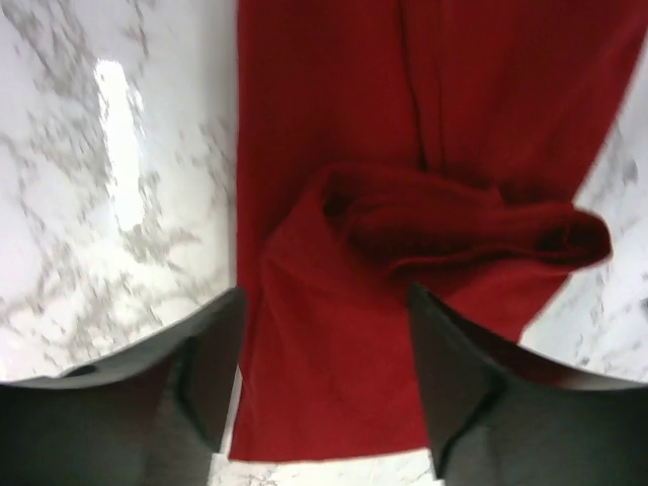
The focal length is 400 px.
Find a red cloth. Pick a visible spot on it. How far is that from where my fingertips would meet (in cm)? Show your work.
Where the fingertips would meet: pixel (325, 294), depth: about 14.9 cm
Red cloth: pixel (421, 137), depth: about 17.6 cm
Forward = object depth - fingertip depth = 17.6 - 14.9 = 2.7 cm
Right of the fingertips: about 4.3 cm
Down from the fingertips: about -6.6 cm
Distance = sqrt(forward^2 + right^2 + down^2) = sqrt(2.7^2 + 4.3^2 + (-6.6)^2) = 8.3 cm
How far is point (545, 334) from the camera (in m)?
0.285
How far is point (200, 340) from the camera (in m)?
0.094
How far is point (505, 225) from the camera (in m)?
0.191
